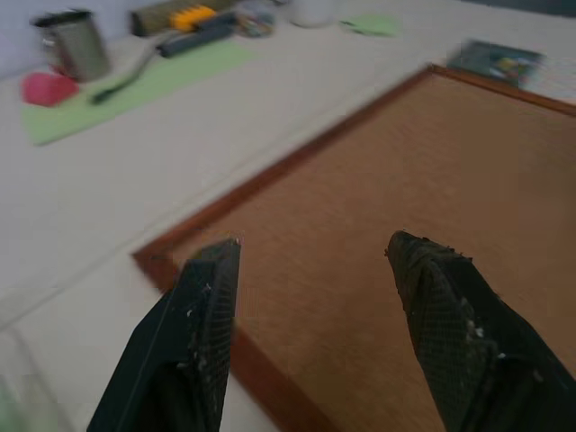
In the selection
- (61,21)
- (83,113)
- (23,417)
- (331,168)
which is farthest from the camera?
(61,21)

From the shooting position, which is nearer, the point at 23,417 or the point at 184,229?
the point at 23,417

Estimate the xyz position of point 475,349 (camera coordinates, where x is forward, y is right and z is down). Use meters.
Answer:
(0.061, 0.033, 0.023)

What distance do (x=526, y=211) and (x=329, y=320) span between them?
171 mm

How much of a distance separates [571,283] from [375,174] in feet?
0.492

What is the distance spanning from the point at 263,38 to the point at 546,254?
0.500m

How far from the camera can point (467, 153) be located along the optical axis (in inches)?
12.10

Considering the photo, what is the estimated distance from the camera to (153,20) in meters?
0.584

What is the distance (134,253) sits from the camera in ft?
0.846

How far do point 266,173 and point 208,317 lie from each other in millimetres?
255

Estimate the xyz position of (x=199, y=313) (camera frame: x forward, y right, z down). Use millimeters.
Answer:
(66, -16, 17)

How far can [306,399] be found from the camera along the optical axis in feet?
0.577

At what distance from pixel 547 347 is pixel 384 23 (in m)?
0.626

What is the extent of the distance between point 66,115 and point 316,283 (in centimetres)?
37.4

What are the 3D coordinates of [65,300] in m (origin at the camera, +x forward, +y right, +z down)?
(0.236, -0.149, 0.054)

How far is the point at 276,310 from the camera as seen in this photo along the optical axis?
21.3 centimetres

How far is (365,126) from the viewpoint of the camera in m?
0.343

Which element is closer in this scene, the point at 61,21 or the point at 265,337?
the point at 265,337

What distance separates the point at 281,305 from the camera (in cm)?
21.5

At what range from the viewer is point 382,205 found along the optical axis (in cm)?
26.8

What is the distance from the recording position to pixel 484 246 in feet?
0.773

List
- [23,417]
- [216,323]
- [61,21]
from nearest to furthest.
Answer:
[216,323] → [23,417] → [61,21]
